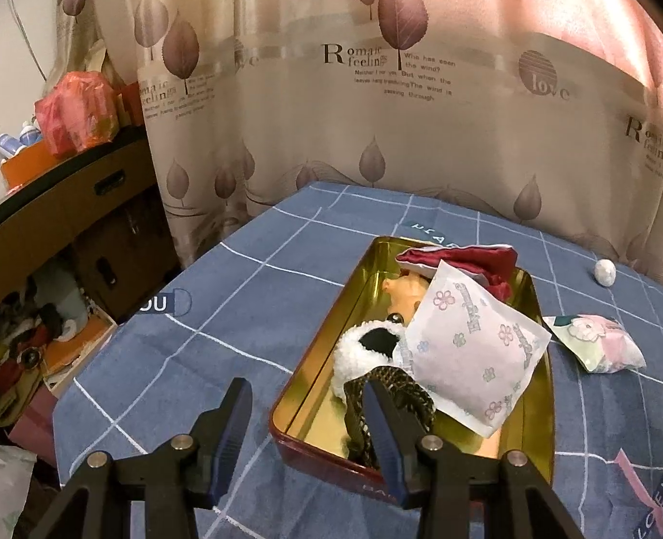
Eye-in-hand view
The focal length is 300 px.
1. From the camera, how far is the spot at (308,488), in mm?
Seen from the camera, the spot at (308,488) lies at a depth of 148 mm.
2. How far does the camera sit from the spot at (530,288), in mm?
The spot at (530,288) appears at a camera distance of 247 mm.
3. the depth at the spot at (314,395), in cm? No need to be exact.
The range from the camera to the spot at (314,395) is 20 cm.
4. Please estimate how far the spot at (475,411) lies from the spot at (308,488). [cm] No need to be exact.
The spot at (308,488) lies at a distance from the spot at (475,411) of about 12 cm.
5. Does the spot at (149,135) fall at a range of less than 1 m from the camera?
Yes.
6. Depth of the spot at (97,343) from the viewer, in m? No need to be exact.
Along the camera's viewing axis, the spot at (97,343) is 0.58 m out.
